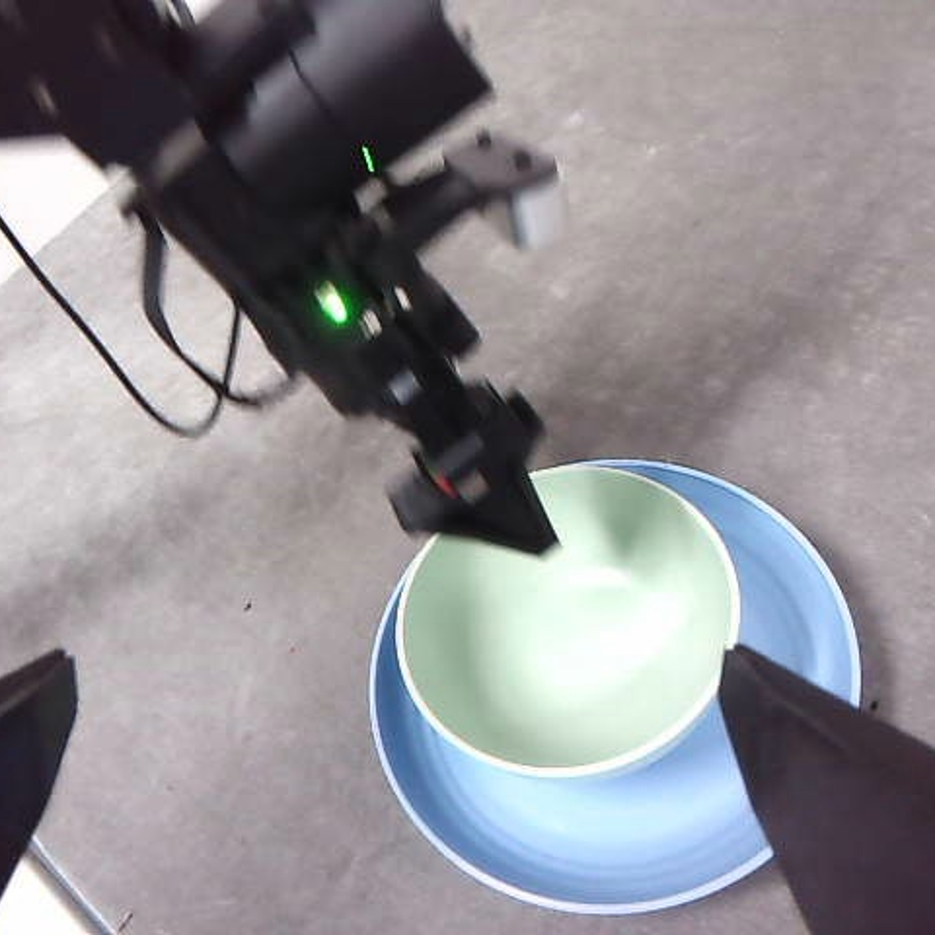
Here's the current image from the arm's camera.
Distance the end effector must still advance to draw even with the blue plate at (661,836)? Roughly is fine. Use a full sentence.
The approach depth from the fingertips to the blue plate at (661,836) is about 16 cm.
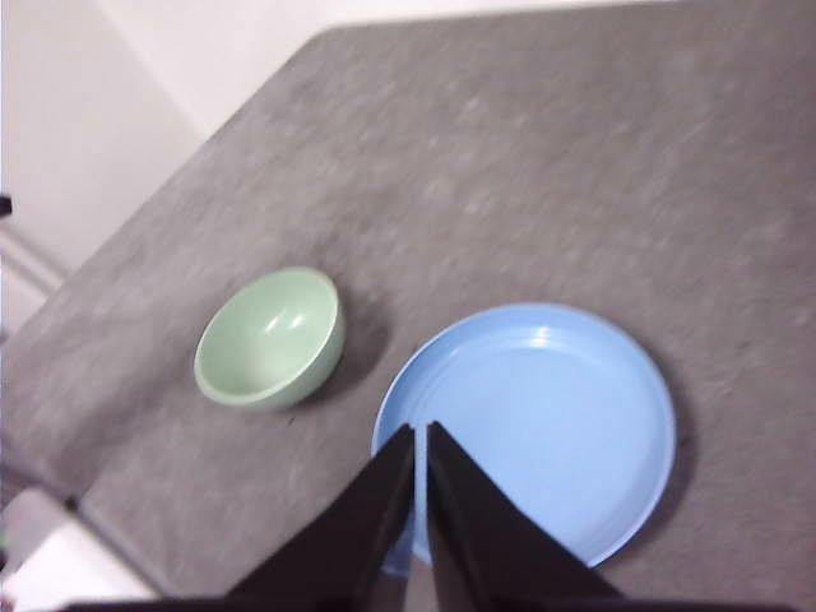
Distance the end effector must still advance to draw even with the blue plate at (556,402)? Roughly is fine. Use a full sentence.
The approach depth from the fingertips to the blue plate at (556,402) is about 25 cm.
